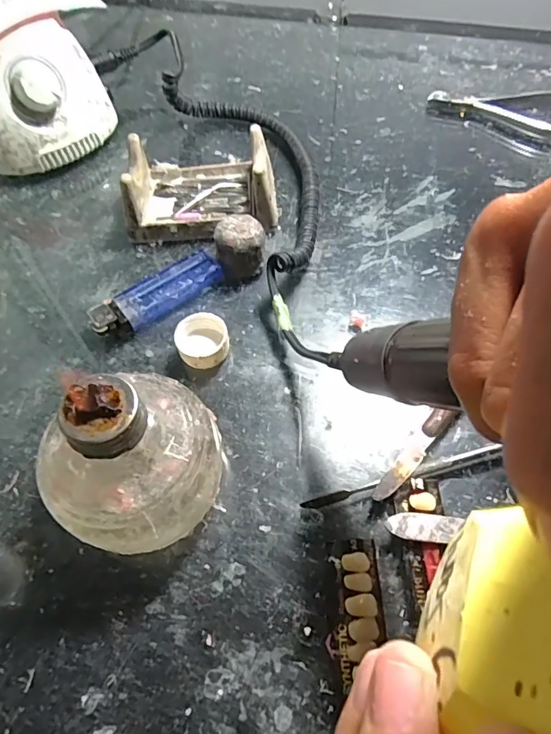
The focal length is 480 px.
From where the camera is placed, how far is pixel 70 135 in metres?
0.345

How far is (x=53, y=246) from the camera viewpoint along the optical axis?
322mm

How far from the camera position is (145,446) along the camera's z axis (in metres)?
0.188

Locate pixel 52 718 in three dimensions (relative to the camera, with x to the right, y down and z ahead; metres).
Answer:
(-0.087, 0.138, 0.187)

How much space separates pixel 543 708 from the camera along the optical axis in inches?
2.36

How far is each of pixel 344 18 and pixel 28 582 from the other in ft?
1.745

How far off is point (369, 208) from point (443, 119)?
0.126 m

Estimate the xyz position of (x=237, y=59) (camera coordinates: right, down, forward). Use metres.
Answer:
(-0.035, -0.284, 0.440)

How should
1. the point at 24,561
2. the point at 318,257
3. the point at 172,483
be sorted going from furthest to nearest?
the point at 318,257 → the point at 24,561 → the point at 172,483

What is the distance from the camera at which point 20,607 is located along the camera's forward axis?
20.7 cm

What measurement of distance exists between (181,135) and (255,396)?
245mm

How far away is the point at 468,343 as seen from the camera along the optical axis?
10.2 centimetres

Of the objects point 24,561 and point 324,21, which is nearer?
point 24,561

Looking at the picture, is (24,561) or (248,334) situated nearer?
(24,561)

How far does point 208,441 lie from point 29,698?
0.123m

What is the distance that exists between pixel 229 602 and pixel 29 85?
1.104 ft

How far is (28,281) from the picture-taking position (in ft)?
1.003

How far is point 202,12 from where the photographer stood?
49.3 cm

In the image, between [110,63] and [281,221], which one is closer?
[281,221]

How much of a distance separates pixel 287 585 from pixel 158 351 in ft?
0.473

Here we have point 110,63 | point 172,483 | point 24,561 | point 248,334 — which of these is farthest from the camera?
point 110,63

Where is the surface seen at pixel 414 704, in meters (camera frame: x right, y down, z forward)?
(0.021, 0.050, 0.071)

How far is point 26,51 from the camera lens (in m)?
0.318
